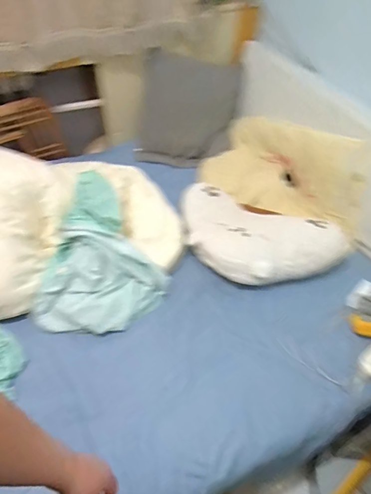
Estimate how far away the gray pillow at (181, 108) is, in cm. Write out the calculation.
Edges: (195, 59), (178, 166)
True span ≈ 41.1 cm
Apparent span = √((195 − 178)² + (166 − 59)²) = 108 px
Focal length ≈ 360 px
Distance from the camera = focal length × true span / apparent span = 360 × 41.1 / 108 = 137.0 cm
